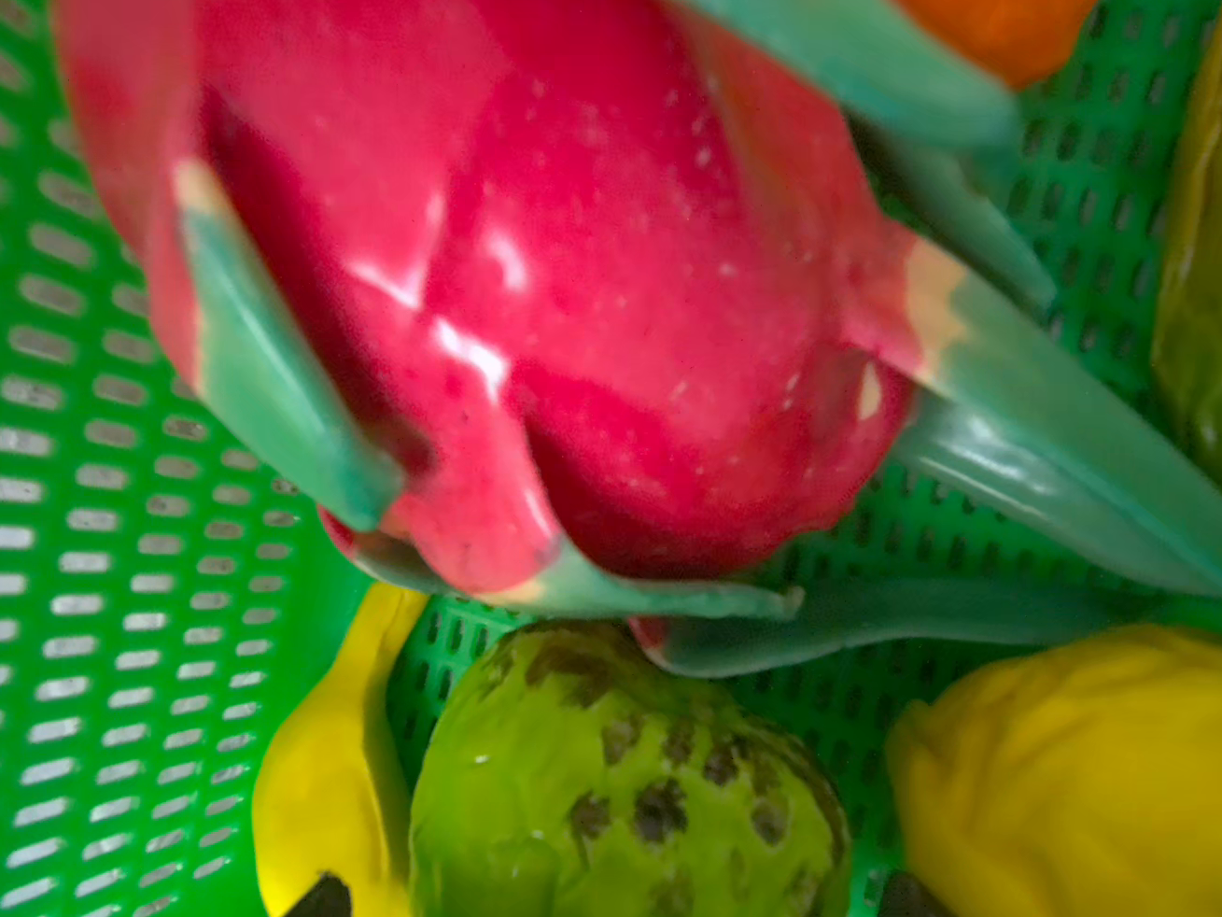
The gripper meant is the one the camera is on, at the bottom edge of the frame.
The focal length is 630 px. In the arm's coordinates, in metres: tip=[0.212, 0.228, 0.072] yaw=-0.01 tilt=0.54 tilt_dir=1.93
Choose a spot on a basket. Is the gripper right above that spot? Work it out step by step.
Basket: at (47, 604)
Going straight down, the gripper lands at: (609, 906)
Error right in the image ~ -0.097 m
Error up in the image ~ 0.042 m
Image right, in the arm's axes = (cos(yaw), sin(yaw)) = (cos(-0.01), sin(-0.01)) = (1.000, -0.010)
Image up, in the arm's axes = (-sin(yaw), cos(yaw)) = (0.010, 1.000)
Move = error right * image right + error up * image up = -0.097 * (1.000, -0.010) + 0.042 * (0.010, 1.000) = (-0.097, 0.043) m
Target = tip + move = (0.212, 0.228) + (-0.097, 0.043) = (0.115, 0.271) m
Distance to move = sqrt((-0.097)**2 + 0.043**2) = 0.106 m
Lined up (within 0.02 m)? 0.106 >= 0.02, so no
